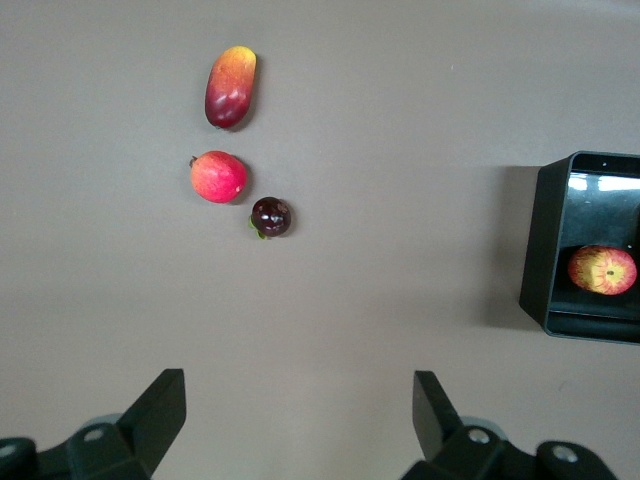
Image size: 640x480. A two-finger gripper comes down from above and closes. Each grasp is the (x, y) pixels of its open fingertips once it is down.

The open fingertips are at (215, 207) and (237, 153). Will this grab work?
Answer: Yes

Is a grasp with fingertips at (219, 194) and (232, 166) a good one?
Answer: No

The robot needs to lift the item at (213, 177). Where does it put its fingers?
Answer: [[215, 207], [224, 147]]

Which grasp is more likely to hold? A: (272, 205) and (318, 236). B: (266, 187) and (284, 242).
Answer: B

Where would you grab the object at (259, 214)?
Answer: [[267, 190], [277, 242]]

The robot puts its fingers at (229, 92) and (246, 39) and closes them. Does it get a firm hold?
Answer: No

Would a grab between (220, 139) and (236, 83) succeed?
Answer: No

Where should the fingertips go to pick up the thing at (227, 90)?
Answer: [[205, 76], [263, 82]]

